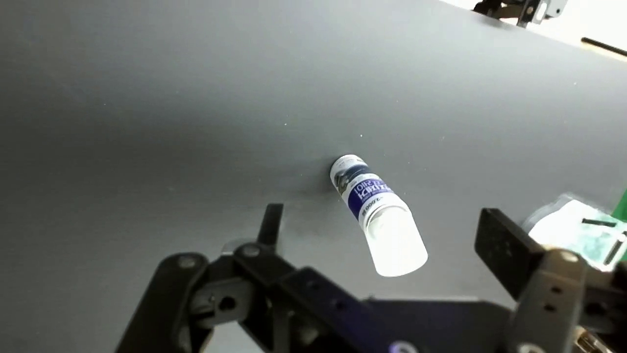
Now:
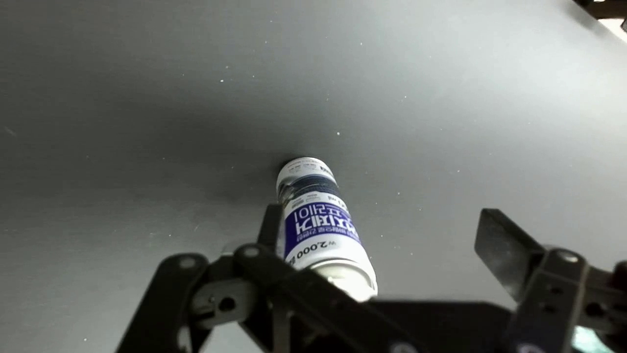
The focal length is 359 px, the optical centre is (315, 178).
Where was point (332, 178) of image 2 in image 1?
[365, 162]
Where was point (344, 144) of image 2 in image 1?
[366, 139]
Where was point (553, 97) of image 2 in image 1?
[491, 72]
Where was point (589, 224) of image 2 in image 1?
[543, 146]
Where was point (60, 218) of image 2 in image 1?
[204, 232]
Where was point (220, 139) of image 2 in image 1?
[290, 157]
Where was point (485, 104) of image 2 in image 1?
[449, 90]
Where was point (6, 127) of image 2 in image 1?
[168, 184]
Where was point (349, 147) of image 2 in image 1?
[370, 140]
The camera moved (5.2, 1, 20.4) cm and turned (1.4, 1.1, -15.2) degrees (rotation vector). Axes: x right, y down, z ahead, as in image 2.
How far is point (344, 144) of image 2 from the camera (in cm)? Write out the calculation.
In image 1: (366, 139)
Lens distortion: small
With the camera's turn undone = (366, 139) rotated by (-1.4, -1.1, 15.2) degrees = (366, 162)
Shift in x = 366 − 344 = 22 px
Pixels from centre = 366 − 315 = 51 px
Depth = (focal length × move right − pixels from centre × move ahead) / shift = (359 × 5.2 − 51 × 20.4) / 22 = (1866.8 − 1040.4) / 22 = 826.4 / 22 = 37.6 cm
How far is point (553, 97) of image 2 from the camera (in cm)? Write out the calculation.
In image 1: (491, 72)
Lens distortion: small
With the camera's turn undone = (491, 72) rotated by (-1.4, -1.1, 15.2) degrees = (502, 130)
Shift in x = 502 − 553 = -51 px
Pixels from centre = 502 − 315 = 187 px
Depth = (focal length × move right − pixels from centre × move ahead) / shift = (359 × 5.2 − 187 × 20.4) / (-51) = (1866.8 − 3814.8) / (-51) = -1948 / (-51) = 38.2 cm
